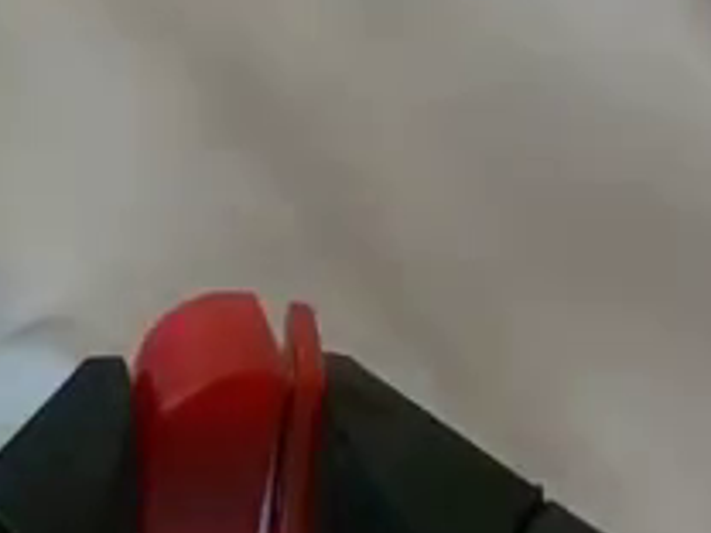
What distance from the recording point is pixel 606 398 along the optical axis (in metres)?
0.19

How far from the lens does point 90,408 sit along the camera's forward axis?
8.8 centimetres

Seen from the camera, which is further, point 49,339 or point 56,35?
point 49,339

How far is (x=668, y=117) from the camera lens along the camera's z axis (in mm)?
171

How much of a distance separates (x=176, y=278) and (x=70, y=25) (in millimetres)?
52

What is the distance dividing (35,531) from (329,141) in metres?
0.13

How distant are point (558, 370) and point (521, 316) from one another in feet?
0.04

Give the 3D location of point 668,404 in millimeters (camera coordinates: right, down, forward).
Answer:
(47, 21, 184)

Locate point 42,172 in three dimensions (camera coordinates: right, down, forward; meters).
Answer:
(-0.062, -0.019, 0.212)

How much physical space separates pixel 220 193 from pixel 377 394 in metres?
0.11

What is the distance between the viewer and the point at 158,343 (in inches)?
3.93

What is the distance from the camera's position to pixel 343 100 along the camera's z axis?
187 mm

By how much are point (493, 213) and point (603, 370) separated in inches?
1.18

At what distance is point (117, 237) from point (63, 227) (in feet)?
0.04

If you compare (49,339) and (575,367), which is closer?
(575,367)

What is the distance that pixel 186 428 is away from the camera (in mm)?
91

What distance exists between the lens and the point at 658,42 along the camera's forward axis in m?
0.17

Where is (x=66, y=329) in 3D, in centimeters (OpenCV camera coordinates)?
(-5.9, 1.3, 22.2)

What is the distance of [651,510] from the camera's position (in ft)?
0.63

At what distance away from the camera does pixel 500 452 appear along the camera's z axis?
0.20 metres
